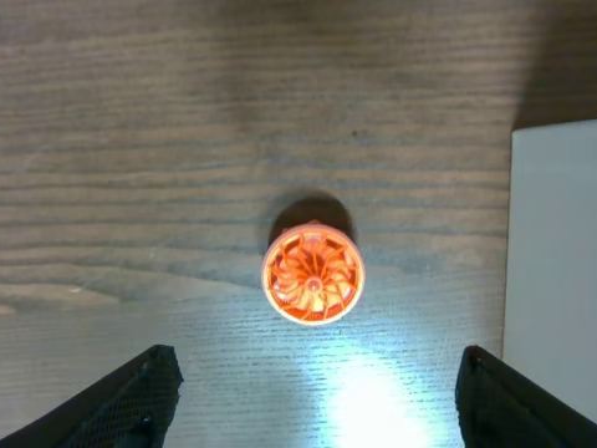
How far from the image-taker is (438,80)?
0.21m

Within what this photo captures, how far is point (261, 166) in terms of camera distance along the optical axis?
21.5 cm

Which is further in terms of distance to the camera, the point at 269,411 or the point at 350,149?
the point at 269,411

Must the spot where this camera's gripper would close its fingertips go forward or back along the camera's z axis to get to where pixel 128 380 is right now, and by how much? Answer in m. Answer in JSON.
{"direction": "back", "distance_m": 0.018}

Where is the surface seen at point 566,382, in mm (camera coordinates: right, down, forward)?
(113, 67, 166)

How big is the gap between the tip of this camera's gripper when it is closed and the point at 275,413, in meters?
0.17

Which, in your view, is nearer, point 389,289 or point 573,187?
point 573,187

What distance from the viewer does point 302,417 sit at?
24.0cm

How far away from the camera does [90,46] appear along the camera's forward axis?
0.21m

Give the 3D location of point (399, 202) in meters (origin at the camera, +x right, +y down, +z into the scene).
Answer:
(0.055, -0.012, 0.217)

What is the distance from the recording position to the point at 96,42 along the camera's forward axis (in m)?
0.21

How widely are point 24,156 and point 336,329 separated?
19.3 cm

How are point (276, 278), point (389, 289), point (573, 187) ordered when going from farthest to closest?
1. point (389, 289)
2. point (276, 278)
3. point (573, 187)

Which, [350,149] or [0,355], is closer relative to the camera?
[350,149]

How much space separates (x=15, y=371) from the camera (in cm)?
23.8

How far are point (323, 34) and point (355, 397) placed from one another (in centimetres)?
20.2

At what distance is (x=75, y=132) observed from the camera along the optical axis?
214mm

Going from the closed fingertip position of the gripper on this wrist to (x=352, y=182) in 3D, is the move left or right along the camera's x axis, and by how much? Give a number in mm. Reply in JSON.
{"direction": "right", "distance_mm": 27}

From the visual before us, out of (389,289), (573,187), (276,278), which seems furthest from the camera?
(389,289)

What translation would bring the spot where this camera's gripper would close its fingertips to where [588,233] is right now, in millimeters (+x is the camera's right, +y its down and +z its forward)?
(108, -30, 53)

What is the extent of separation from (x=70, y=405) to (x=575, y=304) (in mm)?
175

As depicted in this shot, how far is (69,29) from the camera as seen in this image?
206 mm

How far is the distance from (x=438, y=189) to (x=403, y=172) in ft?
0.07

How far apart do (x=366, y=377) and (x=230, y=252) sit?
0.11 metres

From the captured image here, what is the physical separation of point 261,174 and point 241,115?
32 millimetres

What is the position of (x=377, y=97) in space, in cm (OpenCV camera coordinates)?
(4.1, -6.5, 20.8)

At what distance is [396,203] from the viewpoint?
0.22 m
